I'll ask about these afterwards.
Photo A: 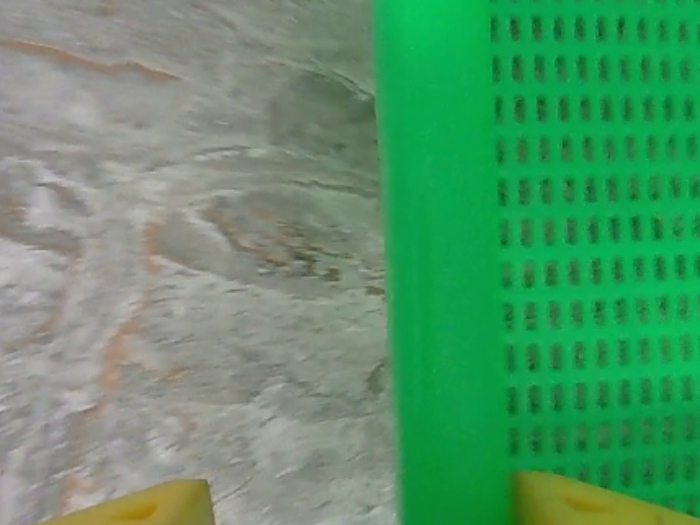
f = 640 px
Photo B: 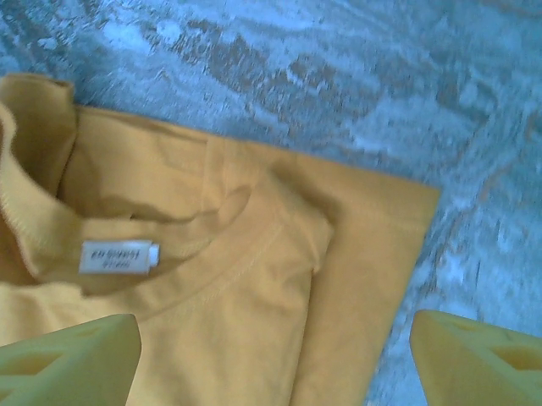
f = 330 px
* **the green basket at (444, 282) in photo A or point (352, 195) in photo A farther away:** Point (352, 195) in photo A
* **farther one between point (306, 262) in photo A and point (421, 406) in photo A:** Point (306, 262) in photo A
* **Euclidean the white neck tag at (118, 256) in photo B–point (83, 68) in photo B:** 13 centimetres
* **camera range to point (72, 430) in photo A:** 16 centimetres
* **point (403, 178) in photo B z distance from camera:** 16 centimetres
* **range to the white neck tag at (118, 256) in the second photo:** 18 centimetres
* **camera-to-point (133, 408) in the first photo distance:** 17 centimetres
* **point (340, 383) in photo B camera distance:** 16 centimetres
